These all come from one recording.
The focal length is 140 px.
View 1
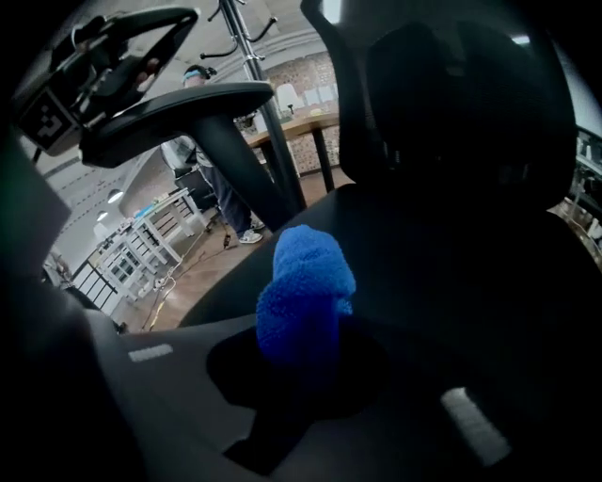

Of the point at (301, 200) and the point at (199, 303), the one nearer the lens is the point at (199, 303).
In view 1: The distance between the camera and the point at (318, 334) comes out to six centimetres.
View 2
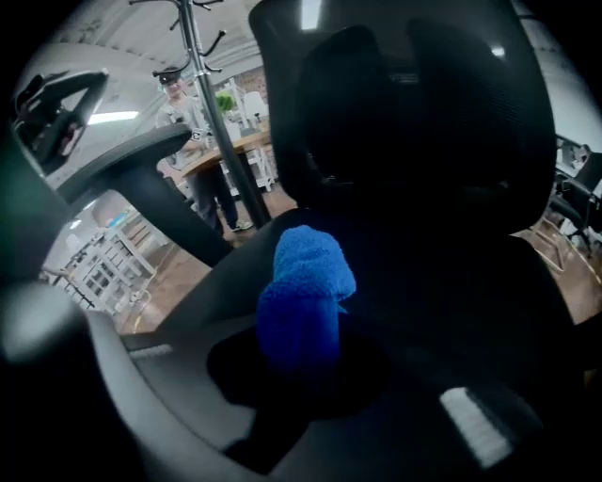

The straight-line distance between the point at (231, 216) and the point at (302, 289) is one hundred fifty-seven centimetres.
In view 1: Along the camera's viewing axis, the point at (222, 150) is fifteen centimetres out.
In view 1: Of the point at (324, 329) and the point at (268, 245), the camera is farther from the point at (268, 245).
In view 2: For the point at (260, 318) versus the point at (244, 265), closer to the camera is the point at (260, 318).
